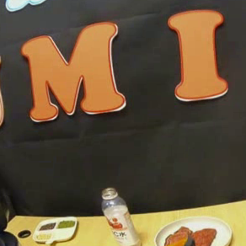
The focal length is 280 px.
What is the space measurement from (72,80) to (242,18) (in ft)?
1.89

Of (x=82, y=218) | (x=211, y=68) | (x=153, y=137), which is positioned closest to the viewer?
(x=211, y=68)

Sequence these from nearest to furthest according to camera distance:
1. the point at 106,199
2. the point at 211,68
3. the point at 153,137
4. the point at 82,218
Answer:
1. the point at 106,199
2. the point at 211,68
3. the point at 153,137
4. the point at 82,218

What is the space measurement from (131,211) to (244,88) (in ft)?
2.00

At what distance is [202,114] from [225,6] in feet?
1.27

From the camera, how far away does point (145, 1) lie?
772 millimetres

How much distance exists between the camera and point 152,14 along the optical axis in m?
0.77

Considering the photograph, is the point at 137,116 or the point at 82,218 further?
the point at 82,218

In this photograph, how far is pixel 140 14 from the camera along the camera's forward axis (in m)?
0.78

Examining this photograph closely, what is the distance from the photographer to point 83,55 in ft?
2.78

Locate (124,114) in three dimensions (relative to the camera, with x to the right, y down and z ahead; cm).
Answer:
(0.4, -3.0, 85.1)

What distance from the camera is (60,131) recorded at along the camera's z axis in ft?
3.03

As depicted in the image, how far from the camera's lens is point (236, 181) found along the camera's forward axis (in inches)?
31.50

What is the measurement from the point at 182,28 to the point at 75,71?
1.214 feet

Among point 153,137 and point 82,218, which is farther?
point 82,218

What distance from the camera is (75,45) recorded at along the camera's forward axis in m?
0.85

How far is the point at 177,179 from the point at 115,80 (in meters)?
0.40

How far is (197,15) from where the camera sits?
0.74m

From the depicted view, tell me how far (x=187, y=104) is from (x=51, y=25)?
1.844 ft

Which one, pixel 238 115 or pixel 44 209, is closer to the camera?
pixel 238 115

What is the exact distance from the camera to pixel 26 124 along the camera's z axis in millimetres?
959

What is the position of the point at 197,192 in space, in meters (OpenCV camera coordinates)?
(0.233, 0.261, 0.842)

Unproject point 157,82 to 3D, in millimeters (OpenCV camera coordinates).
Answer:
(103, -135, 806)
